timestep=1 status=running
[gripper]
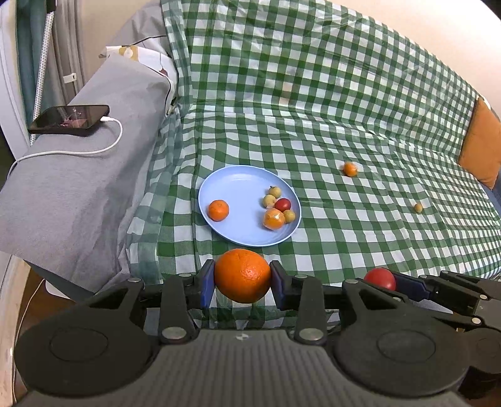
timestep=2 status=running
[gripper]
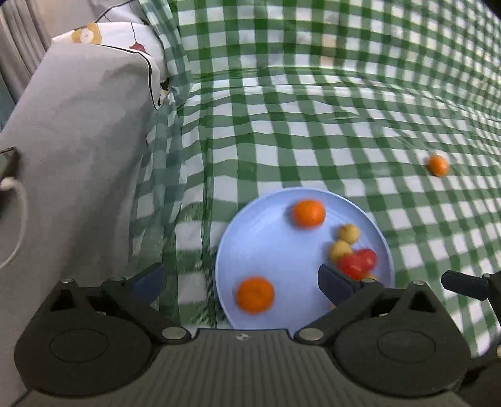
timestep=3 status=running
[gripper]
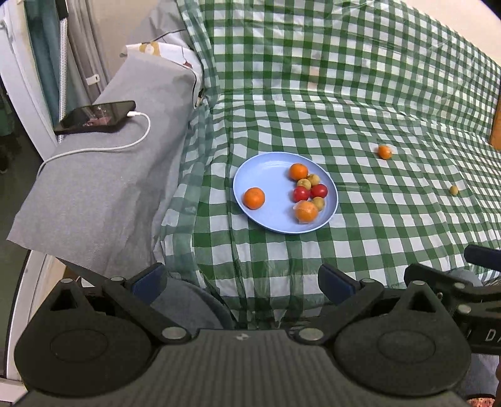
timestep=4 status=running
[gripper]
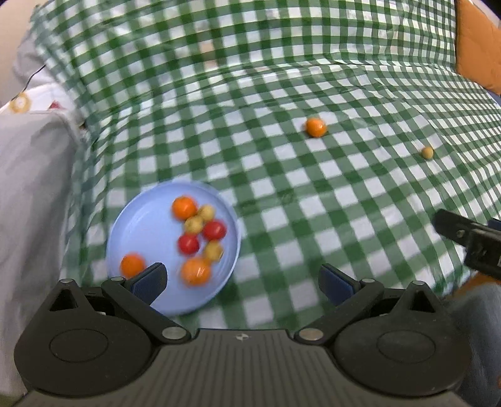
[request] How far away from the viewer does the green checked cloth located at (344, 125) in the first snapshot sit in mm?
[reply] 731
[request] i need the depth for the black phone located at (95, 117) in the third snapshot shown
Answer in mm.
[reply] 305
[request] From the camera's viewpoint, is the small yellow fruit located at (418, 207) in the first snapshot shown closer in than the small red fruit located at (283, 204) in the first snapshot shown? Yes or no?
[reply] no
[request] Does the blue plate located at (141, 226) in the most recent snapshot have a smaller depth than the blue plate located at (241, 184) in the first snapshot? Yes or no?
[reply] yes
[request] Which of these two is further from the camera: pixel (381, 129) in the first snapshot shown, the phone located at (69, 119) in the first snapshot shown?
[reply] pixel (381, 129) in the first snapshot shown
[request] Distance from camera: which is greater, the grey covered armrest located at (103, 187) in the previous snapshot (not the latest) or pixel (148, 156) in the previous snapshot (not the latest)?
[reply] pixel (148, 156) in the previous snapshot (not the latest)
